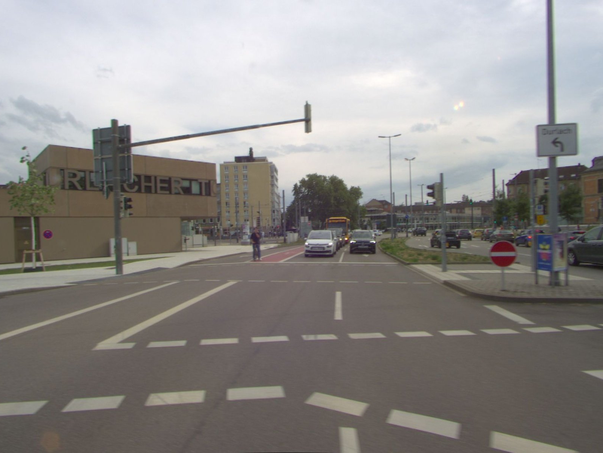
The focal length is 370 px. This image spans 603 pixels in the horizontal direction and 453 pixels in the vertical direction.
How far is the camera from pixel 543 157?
933 centimetres

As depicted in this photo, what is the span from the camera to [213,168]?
33.0m

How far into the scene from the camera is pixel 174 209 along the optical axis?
30.3m

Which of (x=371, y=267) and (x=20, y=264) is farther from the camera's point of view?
(x=20, y=264)

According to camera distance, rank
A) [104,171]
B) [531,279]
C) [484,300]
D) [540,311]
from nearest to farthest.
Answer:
[540,311], [484,300], [531,279], [104,171]

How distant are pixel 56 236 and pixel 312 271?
1981 centimetres

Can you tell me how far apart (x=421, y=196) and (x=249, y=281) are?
58.2 meters

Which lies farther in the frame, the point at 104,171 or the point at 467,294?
the point at 104,171

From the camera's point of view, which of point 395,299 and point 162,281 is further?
point 162,281

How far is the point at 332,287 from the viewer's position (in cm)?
1020

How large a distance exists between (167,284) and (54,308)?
347 centimetres

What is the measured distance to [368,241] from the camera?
26.1 m

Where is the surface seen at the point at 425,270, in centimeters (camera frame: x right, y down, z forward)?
(484, 165, 1473)

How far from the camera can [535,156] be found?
29.5ft

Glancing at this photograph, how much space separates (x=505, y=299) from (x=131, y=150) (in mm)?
14456

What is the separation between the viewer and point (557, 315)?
269 inches

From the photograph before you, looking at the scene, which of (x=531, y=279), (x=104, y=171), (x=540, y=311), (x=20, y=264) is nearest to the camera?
(x=540, y=311)

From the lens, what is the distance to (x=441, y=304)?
7.94 m

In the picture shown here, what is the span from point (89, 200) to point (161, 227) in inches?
223

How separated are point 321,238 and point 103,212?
16.1 metres

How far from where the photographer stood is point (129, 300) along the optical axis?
8.15 metres

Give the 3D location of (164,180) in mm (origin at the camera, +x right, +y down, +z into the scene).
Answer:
(-11278, -3603, 30002)

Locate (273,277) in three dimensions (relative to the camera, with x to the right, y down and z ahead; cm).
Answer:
(-97, 165, 1236)
